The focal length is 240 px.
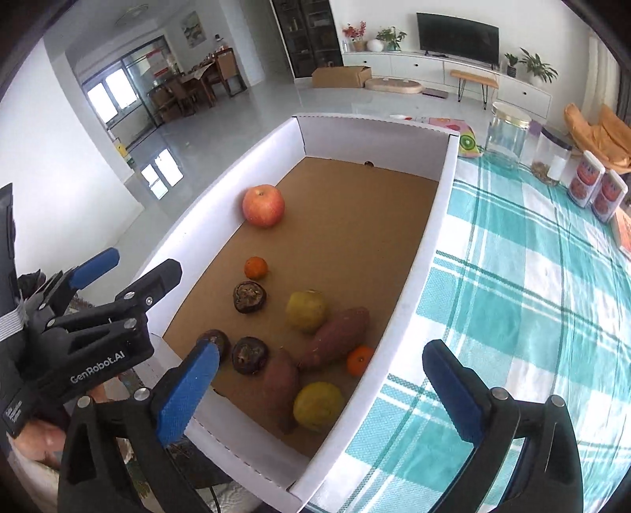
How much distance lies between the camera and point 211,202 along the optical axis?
0.319 meters

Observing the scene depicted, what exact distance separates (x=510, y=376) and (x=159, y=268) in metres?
0.345

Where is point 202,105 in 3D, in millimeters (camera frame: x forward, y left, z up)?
(3177, 2054, 2911)

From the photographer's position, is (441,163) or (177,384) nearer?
(177,384)

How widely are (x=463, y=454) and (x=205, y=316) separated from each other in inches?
14.33

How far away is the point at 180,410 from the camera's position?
2.69 inches

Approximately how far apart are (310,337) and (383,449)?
0.491ft

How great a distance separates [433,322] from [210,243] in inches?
12.89

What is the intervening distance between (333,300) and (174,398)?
23.2 centimetres

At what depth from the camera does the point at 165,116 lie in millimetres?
3240

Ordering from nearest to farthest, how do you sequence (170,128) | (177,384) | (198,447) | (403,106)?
(177,384) < (198,447) < (403,106) < (170,128)

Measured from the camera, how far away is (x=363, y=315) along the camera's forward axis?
0.789ft

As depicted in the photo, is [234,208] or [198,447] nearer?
[198,447]

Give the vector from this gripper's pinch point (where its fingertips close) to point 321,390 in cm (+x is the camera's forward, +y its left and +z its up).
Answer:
(7.4, -0.1, -7.2)

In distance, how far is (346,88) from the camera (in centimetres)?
212.0

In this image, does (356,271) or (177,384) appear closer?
(177,384)

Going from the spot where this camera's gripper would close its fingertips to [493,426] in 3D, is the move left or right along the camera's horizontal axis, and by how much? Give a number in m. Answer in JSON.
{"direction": "right", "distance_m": 0.053}

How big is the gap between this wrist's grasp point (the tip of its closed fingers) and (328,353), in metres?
0.111

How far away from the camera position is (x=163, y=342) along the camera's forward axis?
0.294 m

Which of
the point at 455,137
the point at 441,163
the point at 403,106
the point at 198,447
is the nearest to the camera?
the point at 198,447

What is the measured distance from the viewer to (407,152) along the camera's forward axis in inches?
13.66

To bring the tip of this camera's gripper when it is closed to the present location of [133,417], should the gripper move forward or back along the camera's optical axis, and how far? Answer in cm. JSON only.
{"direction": "back", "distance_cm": 7.9}

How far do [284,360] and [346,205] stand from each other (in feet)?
0.809

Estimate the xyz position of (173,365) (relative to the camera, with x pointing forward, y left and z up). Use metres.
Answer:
(0.239, 0.176, -0.114)

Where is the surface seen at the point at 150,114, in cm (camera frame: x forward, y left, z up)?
(305.8, 323.5, 299.7)

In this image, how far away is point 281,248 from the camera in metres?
0.344

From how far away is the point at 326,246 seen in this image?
1.090 feet
